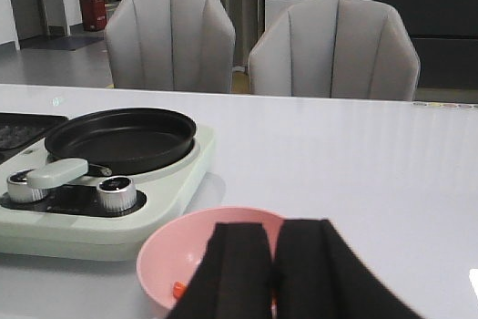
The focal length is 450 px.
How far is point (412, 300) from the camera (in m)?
0.381
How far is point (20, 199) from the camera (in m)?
0.401
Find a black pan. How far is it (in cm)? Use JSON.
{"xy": [128, 141], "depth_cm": 55.0}
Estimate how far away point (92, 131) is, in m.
0.561
